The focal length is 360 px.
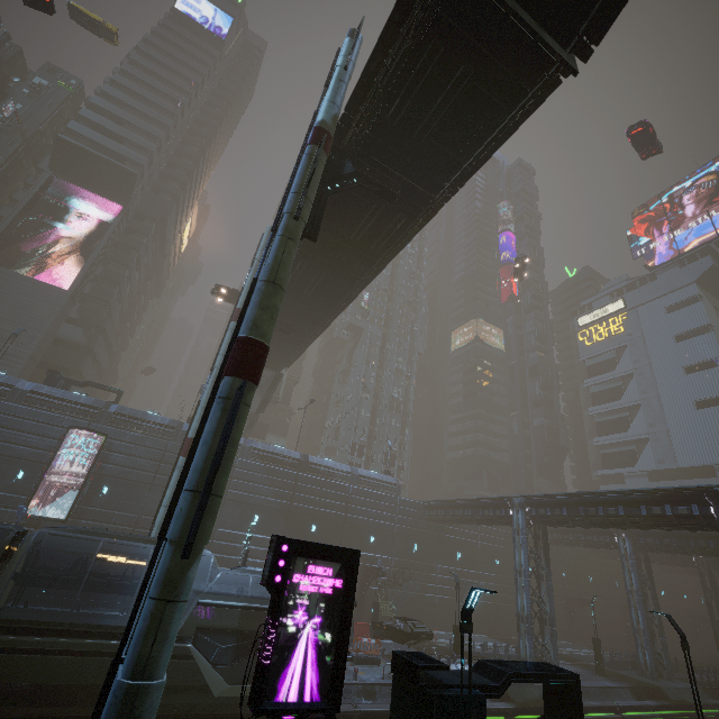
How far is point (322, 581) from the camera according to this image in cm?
873

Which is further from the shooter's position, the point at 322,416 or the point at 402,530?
the point at 322,416

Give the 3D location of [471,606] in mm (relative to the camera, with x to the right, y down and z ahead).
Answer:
(2910, 6420, 9359)

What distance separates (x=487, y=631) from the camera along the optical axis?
3969 centimetres

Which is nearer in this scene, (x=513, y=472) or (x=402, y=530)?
(x=402, y=530)

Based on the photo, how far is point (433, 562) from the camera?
39531 mm

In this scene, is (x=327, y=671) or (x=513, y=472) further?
(x=513, y=472)

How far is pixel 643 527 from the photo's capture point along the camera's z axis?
23.8 m

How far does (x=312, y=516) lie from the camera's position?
34938 millimetres

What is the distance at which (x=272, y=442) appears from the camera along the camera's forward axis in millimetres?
55031

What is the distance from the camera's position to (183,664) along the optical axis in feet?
44.7

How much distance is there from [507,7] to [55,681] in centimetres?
2507

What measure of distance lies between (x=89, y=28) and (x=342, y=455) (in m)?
57.9

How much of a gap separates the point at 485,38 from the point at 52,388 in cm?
3658

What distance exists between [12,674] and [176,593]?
36.6 feet

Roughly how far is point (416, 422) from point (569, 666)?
1959 inches

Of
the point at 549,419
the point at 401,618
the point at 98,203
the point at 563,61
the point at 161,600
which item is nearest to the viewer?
the point at 161,600

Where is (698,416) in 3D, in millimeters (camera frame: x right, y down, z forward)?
(51438, 8616, 54594)

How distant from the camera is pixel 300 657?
7.96 m

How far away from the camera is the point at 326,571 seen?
884 centimetres

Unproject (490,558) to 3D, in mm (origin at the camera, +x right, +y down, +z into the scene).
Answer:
(15768, 24025, 43312)

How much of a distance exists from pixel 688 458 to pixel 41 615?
73.4m

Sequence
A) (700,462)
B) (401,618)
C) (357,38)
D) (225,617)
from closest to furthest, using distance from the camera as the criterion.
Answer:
(225,617) < (357,38) < (401,618) < (700,462)
